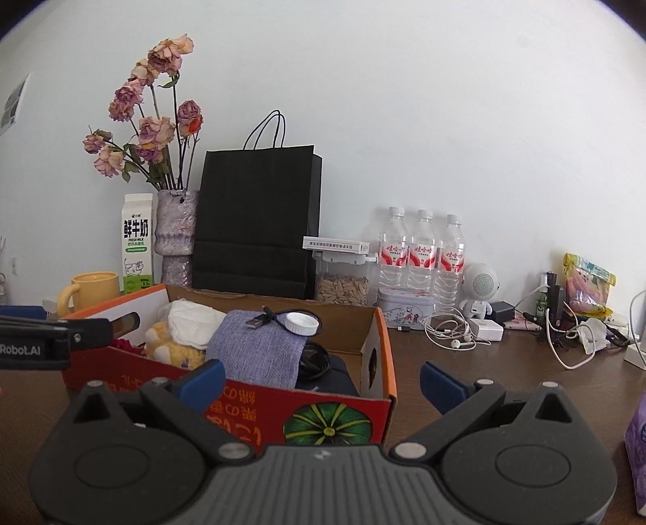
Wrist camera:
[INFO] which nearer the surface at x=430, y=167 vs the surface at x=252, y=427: surface at x=252, y=427
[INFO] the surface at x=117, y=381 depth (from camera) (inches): 7.9
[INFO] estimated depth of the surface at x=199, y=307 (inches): 13.2
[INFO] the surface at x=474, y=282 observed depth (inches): 22.3
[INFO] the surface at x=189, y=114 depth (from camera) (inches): 18.4
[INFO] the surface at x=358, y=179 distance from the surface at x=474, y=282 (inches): 13.0
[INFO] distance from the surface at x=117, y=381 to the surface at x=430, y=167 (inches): 26.2
